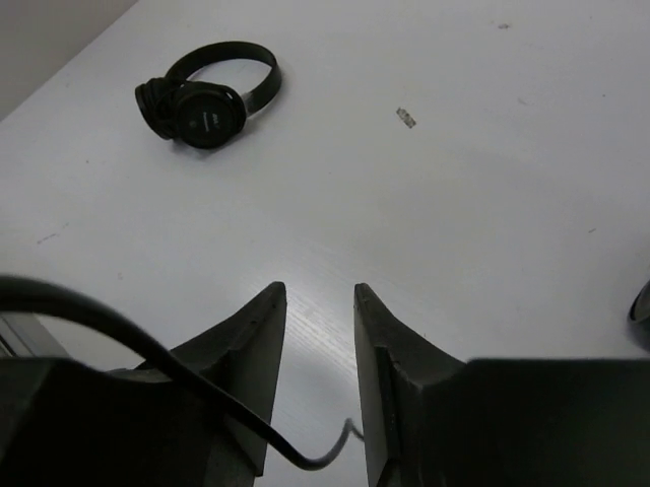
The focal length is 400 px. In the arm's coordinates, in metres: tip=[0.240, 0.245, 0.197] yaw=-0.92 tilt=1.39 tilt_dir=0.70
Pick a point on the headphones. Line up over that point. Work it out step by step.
Headphones: at (201, 114)
Where the gripper would land: (383, 380)
Error right in the picture ≈ -0.170 m
Error up in the picture ≈ 0.265 m
Picture right, in the arm's axes = (cos(yaw), sin(yaw)) = (cos(-0.92), sin(-0.92)) = (0.606, -0.796)
Picture up, in the arm's axes = (-sin(yaw), cos(yaw)) = (0.796, 0.606)
Move = error right * picture right + error up * picture up = -0.170 * (0.606, -0.796) + 0.265 * (0.796, 0.606) = (0.108, 0.296) m
Target = tip + move = (0.240, 0.245) + (0.108, 0.296) = (0.348, 0.541) m
Distance to move = sqrt(0.108^2 + 0.296^2) = 0.315 m
Lined up before moving (within 0.02 m)? 0.315 >= 0.02, so no
